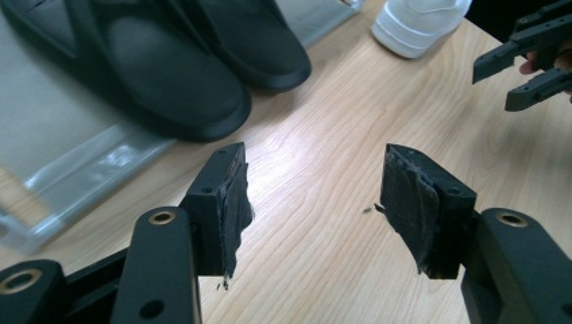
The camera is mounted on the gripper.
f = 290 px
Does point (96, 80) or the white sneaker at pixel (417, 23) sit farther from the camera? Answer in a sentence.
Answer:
Between point (96, 80) and the white sneaker at pixel (417, 23), the one lying at greater depth is the white sneaker at pixel (417, 23).
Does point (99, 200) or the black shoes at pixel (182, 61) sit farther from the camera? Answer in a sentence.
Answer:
Between point (99, 200) and the black shoes at pixel (182, 61), the one lying at greater depth is the black shoes at pixel (182, 61).
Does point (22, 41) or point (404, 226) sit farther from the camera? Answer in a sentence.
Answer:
Between point (22, 41) and point (404, 226), the one lying at greater depth is point (22, 41).
